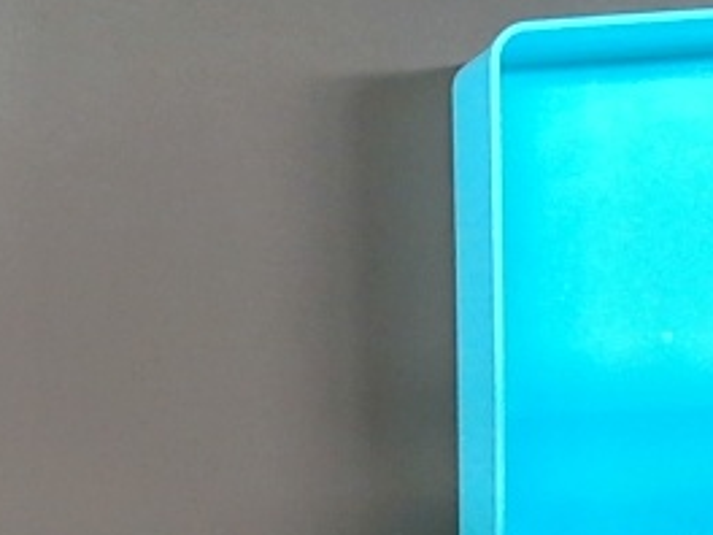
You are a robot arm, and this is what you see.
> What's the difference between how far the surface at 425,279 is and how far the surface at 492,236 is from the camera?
9.1 cm
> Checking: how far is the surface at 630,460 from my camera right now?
56.4 cm
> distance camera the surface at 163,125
50.6 cm
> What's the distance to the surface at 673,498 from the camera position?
57.0 cm
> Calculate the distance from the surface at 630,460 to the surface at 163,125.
29.3 cm
